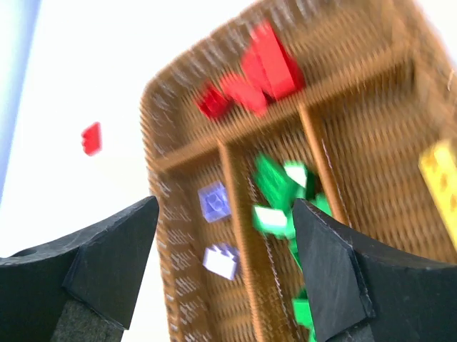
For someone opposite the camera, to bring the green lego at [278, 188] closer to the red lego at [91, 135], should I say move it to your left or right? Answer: Right.
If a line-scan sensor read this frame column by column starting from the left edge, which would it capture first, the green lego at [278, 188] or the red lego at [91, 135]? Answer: The red lego.
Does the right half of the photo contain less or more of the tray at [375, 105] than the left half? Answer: More.
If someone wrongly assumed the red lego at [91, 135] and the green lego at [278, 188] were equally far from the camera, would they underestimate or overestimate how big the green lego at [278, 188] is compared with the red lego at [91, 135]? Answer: Overestimate.
